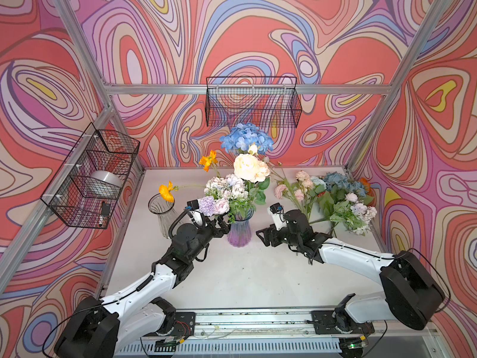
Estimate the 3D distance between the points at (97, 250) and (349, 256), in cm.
91.2
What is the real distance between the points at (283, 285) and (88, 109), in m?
1.01
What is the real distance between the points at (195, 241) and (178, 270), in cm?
8.7
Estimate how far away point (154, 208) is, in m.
0.84
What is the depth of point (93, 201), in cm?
76.2
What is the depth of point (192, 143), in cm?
116.4
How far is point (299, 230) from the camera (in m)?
0.68
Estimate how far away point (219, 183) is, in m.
0.73
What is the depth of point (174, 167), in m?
1.27
